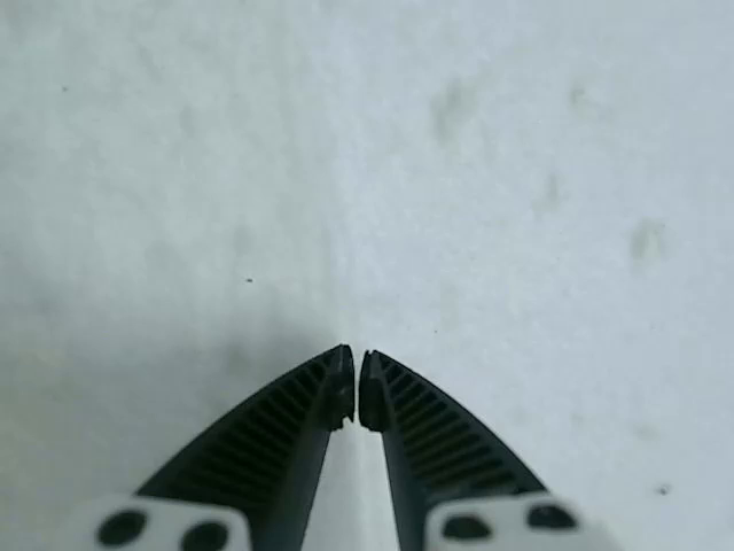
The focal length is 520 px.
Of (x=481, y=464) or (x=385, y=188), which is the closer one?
(x=481, y=464)

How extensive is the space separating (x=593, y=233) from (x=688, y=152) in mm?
49

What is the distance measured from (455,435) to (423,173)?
7.9 cm

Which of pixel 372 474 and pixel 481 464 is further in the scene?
pixel 372 474

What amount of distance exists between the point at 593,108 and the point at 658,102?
0.03 meters

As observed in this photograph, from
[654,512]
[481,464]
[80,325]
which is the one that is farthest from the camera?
[654,512]

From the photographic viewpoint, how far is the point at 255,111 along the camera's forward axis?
0.449ft

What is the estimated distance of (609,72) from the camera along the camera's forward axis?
0.17 m

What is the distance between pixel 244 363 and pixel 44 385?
1.76 inches

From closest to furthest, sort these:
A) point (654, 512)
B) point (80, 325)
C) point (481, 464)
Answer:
point (481, 464) → point (80, 325) → point (654, 512)

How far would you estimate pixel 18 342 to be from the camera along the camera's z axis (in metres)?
0.12

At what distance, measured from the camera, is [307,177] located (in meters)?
0.14

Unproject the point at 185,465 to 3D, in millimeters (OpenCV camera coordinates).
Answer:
(-33, 32, 88)

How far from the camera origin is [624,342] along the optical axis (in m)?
0.16

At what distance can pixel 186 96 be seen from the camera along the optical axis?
132mm

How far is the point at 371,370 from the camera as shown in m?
0.12

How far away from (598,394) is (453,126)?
93 millimetres

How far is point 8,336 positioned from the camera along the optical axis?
0.12m

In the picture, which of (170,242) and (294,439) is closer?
(294,439)

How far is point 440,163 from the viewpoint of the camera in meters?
0.15

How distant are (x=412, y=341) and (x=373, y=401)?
34mm

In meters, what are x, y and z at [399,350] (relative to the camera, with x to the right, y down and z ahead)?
(0.006, 0.021, 0.144)

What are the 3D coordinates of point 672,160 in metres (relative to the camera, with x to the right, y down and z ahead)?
(0.099, -0.039, 0.175)
